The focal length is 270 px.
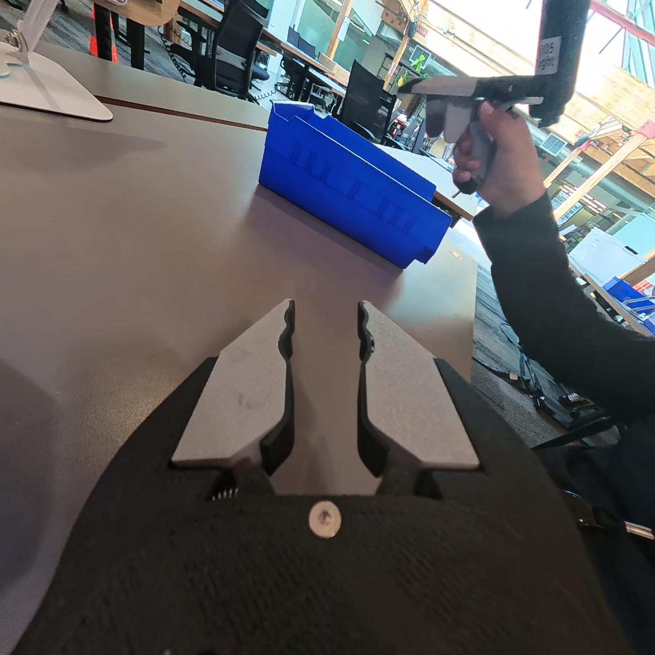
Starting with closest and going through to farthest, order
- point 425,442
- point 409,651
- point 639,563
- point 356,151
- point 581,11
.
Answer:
point 409,651 → point 425,442 → point 639,563 → point 581,11 → point 356,151

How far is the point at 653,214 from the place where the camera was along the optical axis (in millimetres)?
4692

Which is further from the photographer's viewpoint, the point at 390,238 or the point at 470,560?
the point at 390,238

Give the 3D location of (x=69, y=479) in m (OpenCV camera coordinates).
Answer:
(-0.109, 0.064, 0.116)

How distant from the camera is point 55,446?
12.1 centimetres

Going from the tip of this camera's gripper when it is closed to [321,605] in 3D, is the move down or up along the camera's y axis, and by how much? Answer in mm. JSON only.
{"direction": "down", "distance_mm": 56}

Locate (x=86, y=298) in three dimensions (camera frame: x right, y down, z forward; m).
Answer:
(-0.151, -0.018, 0.172)

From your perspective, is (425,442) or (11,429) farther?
(11,429)

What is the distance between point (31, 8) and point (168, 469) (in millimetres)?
503

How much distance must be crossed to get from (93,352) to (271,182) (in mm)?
343

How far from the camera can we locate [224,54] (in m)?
2.31

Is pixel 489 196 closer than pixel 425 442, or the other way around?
pixel 425 442

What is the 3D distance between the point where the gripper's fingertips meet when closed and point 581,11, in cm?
40.2

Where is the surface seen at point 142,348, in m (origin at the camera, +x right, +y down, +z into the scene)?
(-0.113, 0.013, 0.168)

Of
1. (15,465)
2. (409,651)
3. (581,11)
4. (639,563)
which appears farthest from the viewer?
(581,11)

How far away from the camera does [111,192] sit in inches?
9.84

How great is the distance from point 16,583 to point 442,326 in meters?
0.40

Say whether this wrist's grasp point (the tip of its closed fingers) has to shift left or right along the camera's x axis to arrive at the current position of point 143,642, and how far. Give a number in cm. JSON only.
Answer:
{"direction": "left", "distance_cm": 2.5}

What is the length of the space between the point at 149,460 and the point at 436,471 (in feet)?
0.21

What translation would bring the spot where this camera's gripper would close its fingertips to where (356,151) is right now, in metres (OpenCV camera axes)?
(0.056, -0.322, 0.374)

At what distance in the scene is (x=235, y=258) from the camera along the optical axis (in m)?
0.27

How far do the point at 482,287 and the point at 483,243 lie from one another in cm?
334.2

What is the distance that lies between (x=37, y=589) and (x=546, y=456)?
42.1 centimetres

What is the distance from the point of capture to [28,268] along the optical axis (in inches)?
6.64

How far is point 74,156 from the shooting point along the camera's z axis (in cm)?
26.1

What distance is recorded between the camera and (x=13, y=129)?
0.808ft

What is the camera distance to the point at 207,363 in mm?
91
